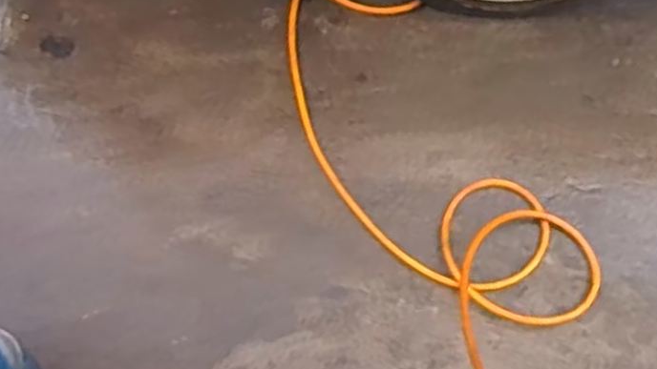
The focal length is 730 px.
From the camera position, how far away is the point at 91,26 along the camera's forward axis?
1.897 m

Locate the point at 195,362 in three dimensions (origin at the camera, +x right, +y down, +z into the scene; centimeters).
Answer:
(-27.1, 36.7, 151.0)

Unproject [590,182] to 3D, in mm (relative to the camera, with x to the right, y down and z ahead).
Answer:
(585, -4, 1605)

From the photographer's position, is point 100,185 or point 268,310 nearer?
point 268,310

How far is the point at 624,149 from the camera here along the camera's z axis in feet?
5.377

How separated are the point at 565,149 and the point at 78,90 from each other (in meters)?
1.159

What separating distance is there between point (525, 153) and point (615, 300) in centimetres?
38.2

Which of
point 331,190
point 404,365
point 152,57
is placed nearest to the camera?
point 404,365

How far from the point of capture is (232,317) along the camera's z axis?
1.540 meters

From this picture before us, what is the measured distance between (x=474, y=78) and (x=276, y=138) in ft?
1.593

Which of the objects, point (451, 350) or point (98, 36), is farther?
point (98, 36)

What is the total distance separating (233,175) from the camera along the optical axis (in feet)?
5.474

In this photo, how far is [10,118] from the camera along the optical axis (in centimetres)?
180.8

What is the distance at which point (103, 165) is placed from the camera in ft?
5.628

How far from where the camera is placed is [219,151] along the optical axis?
1.696 meters

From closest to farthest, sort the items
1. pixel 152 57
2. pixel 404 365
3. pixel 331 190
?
pixel 404 365
pixel 331 190
pixel 152 57

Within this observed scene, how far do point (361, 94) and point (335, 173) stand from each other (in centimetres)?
22.1

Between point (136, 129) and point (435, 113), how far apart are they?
0.698m

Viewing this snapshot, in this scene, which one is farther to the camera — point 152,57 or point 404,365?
point 152,57

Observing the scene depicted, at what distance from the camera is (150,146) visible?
5.671ft

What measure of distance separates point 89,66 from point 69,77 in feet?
0.181

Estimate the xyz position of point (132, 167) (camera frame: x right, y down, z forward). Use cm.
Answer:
(-44.3, -3.6, 170.9)

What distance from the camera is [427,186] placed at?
1609 millimetres
